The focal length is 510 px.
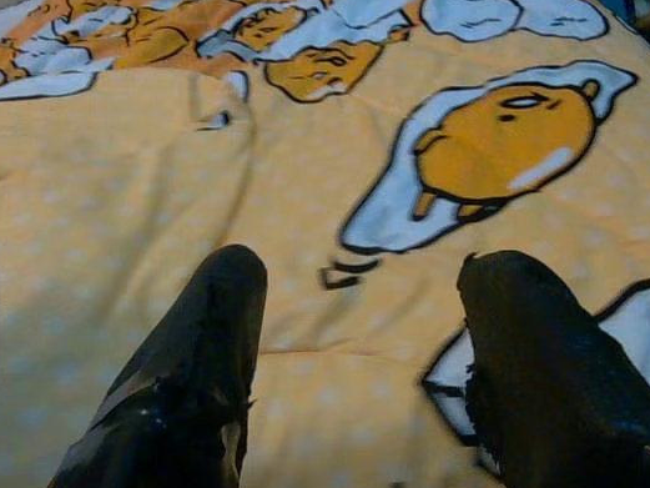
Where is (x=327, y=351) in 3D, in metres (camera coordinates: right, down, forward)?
(0.001, 0.062, 0.294)

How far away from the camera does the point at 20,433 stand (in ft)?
0.900

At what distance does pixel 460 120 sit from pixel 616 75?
0.438 feet

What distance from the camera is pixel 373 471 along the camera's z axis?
0.880ft

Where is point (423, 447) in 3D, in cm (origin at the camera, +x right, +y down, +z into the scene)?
(5.1, 10.5, 26.4)

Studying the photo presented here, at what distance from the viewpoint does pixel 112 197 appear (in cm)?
37.3

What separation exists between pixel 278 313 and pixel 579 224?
0.191 meters

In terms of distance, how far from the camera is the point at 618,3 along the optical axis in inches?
43.60

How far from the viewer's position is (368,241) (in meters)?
0.333

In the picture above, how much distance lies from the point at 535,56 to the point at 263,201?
10.78 inches

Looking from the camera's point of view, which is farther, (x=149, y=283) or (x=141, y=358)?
(x=149, y=283)

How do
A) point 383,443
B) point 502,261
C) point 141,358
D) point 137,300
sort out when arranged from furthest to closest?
1. point 137,300
2. point 383,443
3. point 502,261
4. point 141,358

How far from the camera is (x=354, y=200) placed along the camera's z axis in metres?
0.357

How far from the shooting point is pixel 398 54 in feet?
1.658

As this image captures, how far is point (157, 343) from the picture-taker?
2.72 inches

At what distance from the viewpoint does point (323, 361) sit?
291mm

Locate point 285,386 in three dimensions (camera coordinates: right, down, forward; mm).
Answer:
(-23, 80, 288)

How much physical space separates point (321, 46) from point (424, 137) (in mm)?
236

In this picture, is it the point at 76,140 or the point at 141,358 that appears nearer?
the point at 141,358

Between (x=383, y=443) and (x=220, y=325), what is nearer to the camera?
(x=220, y=325)

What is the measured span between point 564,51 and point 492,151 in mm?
157

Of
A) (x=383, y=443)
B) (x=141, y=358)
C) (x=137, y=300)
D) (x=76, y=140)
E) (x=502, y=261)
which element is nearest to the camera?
(x=141, y=358)

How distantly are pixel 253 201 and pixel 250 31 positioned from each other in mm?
378
